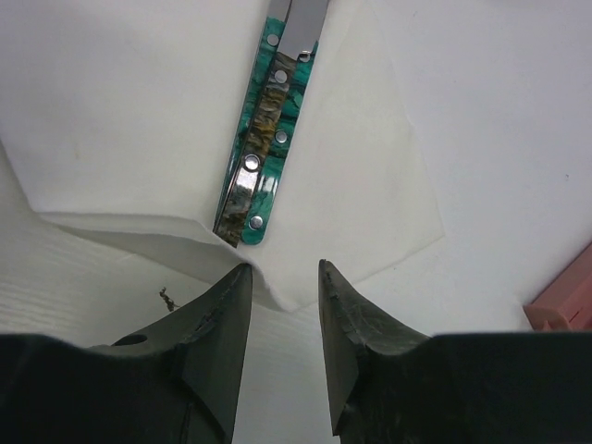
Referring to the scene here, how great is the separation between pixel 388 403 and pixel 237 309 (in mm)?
67

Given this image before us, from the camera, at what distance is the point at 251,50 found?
19.6 cm

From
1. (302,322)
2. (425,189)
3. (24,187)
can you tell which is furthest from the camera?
(425,189)

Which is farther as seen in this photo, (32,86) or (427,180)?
(427,180)

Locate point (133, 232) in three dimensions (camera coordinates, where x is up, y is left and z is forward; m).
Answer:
(-0.004, 0.077, 0.170)

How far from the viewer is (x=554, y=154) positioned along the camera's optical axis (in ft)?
0.883

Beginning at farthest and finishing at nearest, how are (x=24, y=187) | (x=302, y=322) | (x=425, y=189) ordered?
(x=425, y=189) → (x=302, y=322) → (x=24, y=187)

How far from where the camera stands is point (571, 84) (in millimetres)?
278

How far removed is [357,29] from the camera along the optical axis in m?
0.219

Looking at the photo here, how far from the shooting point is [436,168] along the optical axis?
234 millimetres

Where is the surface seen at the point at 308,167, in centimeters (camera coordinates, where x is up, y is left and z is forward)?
(3.2, -0.6, 20.6)

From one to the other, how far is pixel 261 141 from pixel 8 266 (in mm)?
126

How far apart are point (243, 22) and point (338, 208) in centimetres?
11.3

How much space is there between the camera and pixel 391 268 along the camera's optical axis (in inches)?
8.68

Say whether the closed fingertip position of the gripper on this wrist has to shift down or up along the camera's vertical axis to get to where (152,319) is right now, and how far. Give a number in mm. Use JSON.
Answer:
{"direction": "down", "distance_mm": 27}

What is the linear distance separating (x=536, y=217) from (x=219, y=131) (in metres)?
0.228

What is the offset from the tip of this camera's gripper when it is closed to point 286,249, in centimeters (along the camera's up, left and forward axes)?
(0.6, 0.1, 5.1)

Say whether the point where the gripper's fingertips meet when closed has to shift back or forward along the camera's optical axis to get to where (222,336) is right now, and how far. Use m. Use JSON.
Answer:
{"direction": "back", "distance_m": 0.060}

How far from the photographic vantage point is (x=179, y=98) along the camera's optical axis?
183 millimetres

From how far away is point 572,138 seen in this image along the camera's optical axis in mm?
276

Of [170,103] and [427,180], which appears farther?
[427,180]

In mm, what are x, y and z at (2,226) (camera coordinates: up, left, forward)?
(-1, 129, 158)

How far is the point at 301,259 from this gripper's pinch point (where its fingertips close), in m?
0.054

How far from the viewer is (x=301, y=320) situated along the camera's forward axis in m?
0.201

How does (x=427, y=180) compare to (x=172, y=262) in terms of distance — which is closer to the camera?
(x=172, y=262)

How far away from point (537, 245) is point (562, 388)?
0.274m

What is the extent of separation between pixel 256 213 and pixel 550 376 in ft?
0.528
